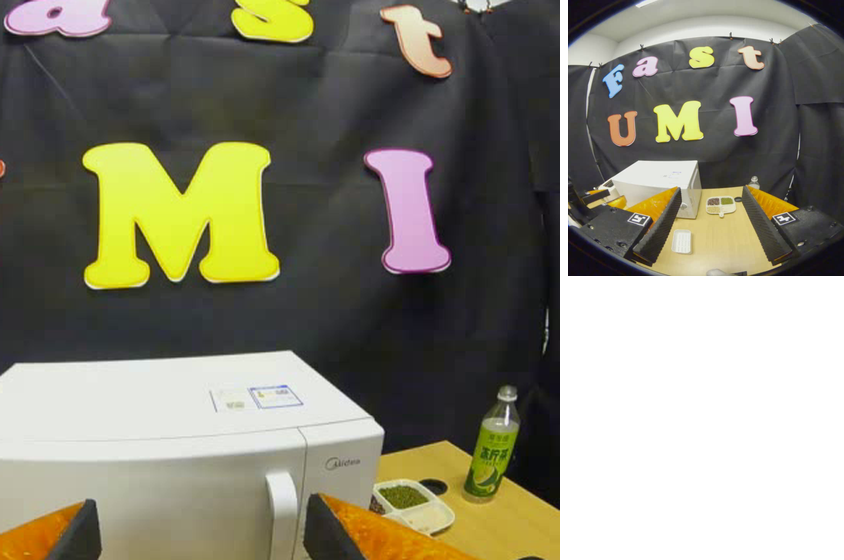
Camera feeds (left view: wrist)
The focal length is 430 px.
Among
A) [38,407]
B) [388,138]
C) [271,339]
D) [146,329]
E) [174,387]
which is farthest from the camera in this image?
[388,138]

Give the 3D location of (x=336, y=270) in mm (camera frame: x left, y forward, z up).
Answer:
(-108, 782, 22)

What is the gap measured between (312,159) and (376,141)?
6.46 inches

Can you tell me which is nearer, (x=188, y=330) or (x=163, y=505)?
(x=163, y=505)

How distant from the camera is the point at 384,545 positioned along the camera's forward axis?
10.0cm

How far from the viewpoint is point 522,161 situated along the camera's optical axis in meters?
0.840

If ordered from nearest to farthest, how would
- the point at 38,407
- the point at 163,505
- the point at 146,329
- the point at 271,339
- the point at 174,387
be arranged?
the point at 163,505 → the point at 38,407 → the point at 174,387 → the point at 146,329 → the point at 271,339

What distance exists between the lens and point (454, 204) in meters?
0.857

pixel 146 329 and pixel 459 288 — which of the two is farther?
pixel 459 288

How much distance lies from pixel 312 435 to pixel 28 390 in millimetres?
292

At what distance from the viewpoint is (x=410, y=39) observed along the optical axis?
2.761 ft

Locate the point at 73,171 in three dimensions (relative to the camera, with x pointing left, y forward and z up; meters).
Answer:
(0.334, 0.619, 0.216)

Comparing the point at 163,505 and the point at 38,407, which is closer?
the point at 163,505

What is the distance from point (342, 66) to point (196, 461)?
88.2 cm

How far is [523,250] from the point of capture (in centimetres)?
85.1

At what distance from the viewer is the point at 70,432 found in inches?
10.81

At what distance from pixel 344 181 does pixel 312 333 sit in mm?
339

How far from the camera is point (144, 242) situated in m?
0.663

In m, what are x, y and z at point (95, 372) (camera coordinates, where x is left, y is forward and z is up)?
(0.211, 0.438, -0.119)

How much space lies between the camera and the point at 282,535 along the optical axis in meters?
0.279

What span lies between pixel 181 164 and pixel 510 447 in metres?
0.713

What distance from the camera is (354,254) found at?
2.603 feet

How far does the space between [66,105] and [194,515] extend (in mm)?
725
